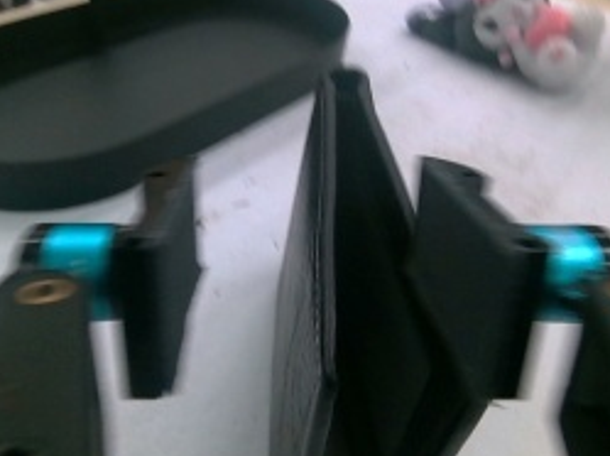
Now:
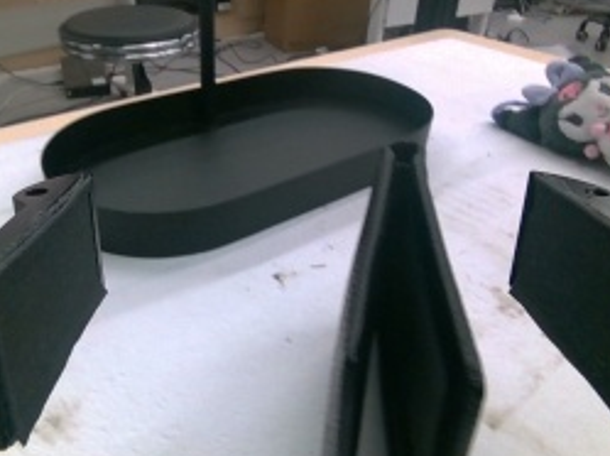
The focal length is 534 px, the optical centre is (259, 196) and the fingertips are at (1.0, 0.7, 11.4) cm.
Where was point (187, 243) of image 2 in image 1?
[88, 191]
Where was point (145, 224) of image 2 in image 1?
[38, 173]
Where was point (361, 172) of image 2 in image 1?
[278, 91]
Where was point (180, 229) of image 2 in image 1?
[79, 175]
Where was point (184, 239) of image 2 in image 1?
[85, 185]
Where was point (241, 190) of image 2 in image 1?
[149, 123]
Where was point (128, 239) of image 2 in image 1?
[17, 192]
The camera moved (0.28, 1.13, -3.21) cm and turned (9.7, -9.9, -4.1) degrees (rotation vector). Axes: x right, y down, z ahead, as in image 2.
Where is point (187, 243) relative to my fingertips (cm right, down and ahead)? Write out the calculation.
Match in image 1: (88, 191)
Lens distortion: small
With the camera's turn undone = (88, 191) rotated by (-9.7, 9.9, 4.1) degrees = (182, 272)
Shift in y = 272 - 243 = 29 px
Pixels from centre = 272 - 196 = 76 px
Depth = (focal length * move down - pixels from centre * move ahead) / shift = (534 * 1.13 - 76 * (-3.21)) / 29 = (603.42 - (-243.96)) / 29 = 847.38 / 29 = 29.2 cm
Right of the camera = (x - centre x) * depth / focal length = (187 - 259) * 29.2 / 534 = -3.9 cm
Down from the camera = (y - centre y) * depth / focal length = (243 - 196) * 29.2 / 534 = 2.6 cm
From the fingertips = (right, down, depth) - fingertips = (-3.9, 2.6, 29.2) - (1.0, 0.7, 11.4) = (-4.9, 1.9, 17.8) cm
Would closing now pinch that exact spot? no
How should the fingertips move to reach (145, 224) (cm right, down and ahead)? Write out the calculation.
Match in image 1: (38, 173)
Lens distortion: small
With the camera's turn undone = (38, 173) rotated by (-9.7, 9.9, 4.1) degrees = (138, 251)
Shift in y = 251 - 224 = 27 px
Pixels from centre = 251 - 196 = 55 px
Depth = (focal length * move down - pixels from centre * move ahead) / shift = (534 * 1.13 - 55 * (-3.21)) / 27 = (603.42 - (-176.55)) / 27 = 779.97 / 27 = 28.9 cm
Right of the camera = (x - centre x) * depth / focal length = (145 - 259) * 28.9 / 534 = -6.2 cm
Down from the camera = (y - centre y) * depth / focal length = (224 - 196) * 28.9 / 534 = 1.5 cm
From the fingertips = (right, down, depth) - fingertips = (-6.2, 1.5, 28.9) - (1.0, 0.7, 11.4) = (-7.2, 0.8, 17.5) cm
Would closing now pinch that exact spot? no
